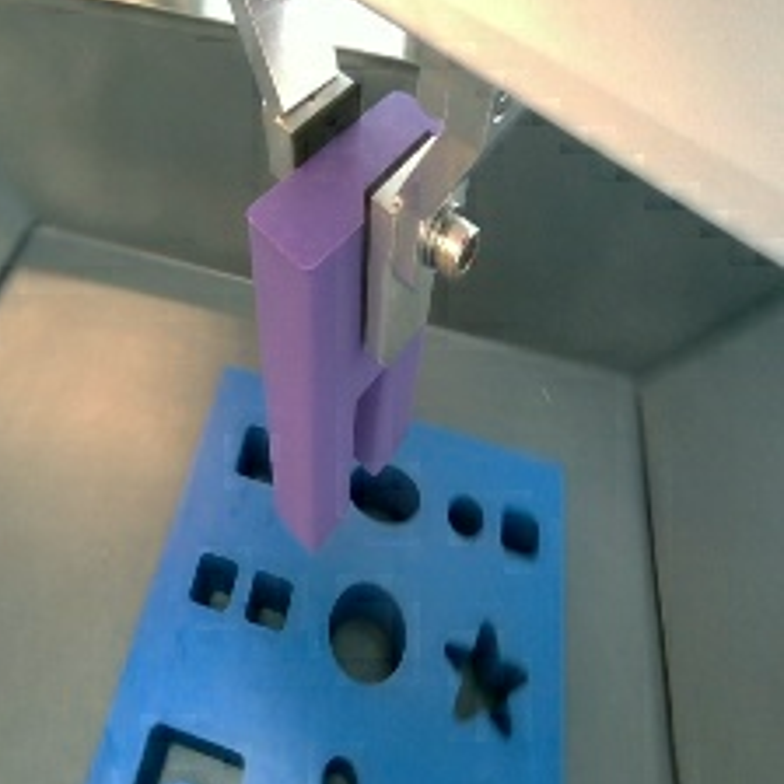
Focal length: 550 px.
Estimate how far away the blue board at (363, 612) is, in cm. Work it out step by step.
Physical size ~ 23.3 cm
Opposite edges: (145, 612), (561, 612)
Size in pixels = 561 - 145 = 416 px
Distance from the camera = focal length * physical size / size in pixels = 550 * 23.3 / 416 = 30.8 cm
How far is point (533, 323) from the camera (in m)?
0.44
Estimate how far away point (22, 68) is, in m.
0.41
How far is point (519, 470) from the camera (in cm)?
34.7
